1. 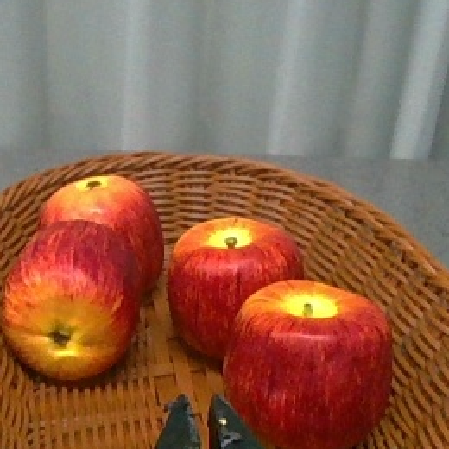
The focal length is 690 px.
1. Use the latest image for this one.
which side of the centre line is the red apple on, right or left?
left
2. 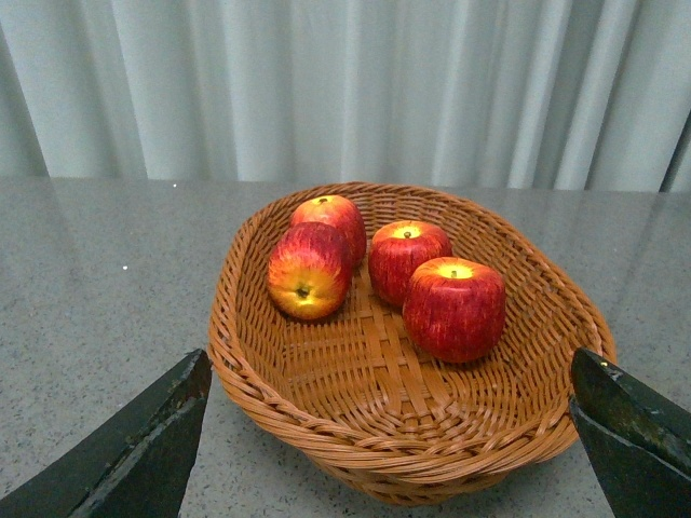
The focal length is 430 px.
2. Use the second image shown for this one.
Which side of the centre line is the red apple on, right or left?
right
